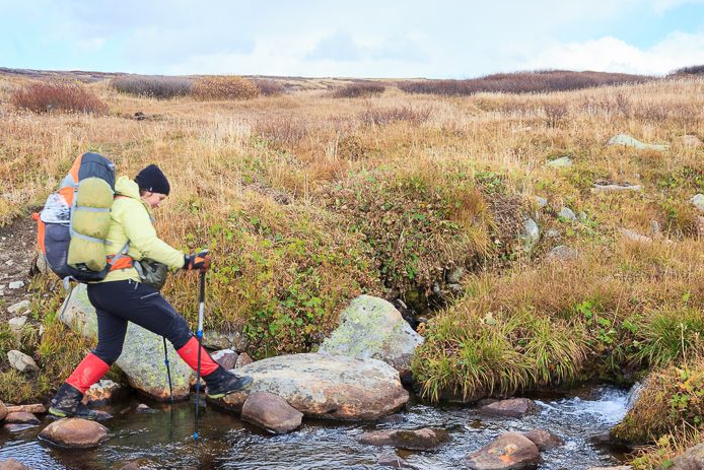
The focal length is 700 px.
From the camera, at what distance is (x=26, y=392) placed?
8550 mm

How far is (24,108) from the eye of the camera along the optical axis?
82.4 ft

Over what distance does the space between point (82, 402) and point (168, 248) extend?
235 centimetres

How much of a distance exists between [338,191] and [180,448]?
6561 mm

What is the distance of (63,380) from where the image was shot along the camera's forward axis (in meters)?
8.83

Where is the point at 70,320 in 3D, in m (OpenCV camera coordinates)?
(-3.91, 1.19, 9.65)

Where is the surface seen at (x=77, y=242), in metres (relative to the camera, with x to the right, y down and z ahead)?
(-2.64, 0.07, 6.73)

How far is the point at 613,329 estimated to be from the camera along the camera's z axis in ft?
31.0

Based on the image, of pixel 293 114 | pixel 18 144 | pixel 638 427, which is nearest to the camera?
pixel 638 427

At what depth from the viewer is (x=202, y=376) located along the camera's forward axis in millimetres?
8282

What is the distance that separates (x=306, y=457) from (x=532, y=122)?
671 inches

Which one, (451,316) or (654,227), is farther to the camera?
(654,227)

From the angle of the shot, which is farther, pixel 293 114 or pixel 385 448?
pixel 293 114

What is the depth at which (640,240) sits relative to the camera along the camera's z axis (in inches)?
497

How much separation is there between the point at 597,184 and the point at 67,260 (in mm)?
12873

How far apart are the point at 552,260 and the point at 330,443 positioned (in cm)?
600

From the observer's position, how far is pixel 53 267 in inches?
271

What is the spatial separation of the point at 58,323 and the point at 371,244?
4.97 metres

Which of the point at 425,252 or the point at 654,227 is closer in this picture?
the point at 425,252

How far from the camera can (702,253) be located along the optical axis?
1152 centimetres

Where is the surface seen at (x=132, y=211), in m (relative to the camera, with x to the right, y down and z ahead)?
(-2.22, -0.23, 7.08)

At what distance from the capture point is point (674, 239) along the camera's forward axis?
44.4ft

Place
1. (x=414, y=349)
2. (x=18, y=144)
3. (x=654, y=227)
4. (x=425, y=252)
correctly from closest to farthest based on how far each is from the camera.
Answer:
1. (x=414, y=349)
2. (x=425, y=252)
3. (x=654, y=227)
4. (x=18, y=144)
